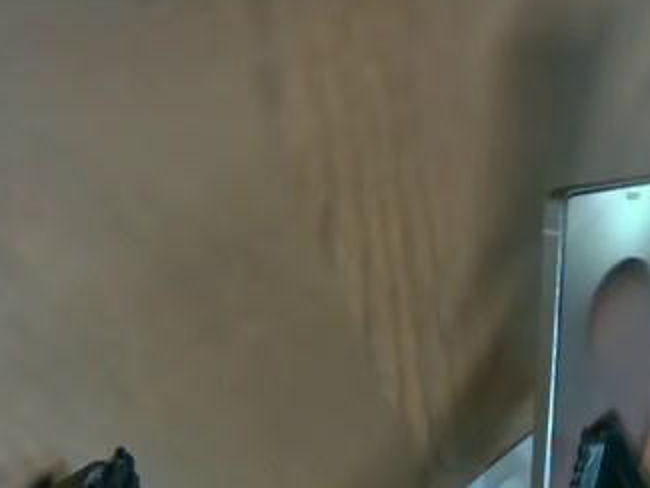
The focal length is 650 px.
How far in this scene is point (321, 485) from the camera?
1.547 feet

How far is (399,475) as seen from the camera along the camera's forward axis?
0.529 metres

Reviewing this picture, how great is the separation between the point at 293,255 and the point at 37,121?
13.1 cm

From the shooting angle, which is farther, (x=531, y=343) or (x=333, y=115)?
(x=531, y=343)

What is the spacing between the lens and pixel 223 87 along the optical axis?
26.7cm

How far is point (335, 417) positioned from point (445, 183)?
17.6 cm

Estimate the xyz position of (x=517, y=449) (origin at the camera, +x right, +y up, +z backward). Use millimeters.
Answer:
(191, -206, -622)

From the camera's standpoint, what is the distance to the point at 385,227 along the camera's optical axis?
357 millimetres

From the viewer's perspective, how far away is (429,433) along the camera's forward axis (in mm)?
512

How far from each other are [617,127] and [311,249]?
0.230 m

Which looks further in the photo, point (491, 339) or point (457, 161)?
point (491, 339)

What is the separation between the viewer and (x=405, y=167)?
0.338m

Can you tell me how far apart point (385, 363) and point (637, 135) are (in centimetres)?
23.7

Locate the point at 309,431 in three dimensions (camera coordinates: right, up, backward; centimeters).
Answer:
(-0.9, -12.2, -42.7)

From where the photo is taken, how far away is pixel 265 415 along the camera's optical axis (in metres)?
0.394

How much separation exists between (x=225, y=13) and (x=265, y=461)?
279 mm

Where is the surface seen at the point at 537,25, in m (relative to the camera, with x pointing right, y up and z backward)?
(0.109, 0.114, -0.327)

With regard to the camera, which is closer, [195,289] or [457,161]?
[195,289]

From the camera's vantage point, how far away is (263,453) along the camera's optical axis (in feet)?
1.357

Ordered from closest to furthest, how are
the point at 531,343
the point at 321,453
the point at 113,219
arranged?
the point at 113,219
the point at 321,453
the point at 531,343

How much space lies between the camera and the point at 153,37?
24.5cm

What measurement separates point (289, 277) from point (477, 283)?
0.151 meters

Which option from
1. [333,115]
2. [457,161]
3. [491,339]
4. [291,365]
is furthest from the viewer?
[491,339]
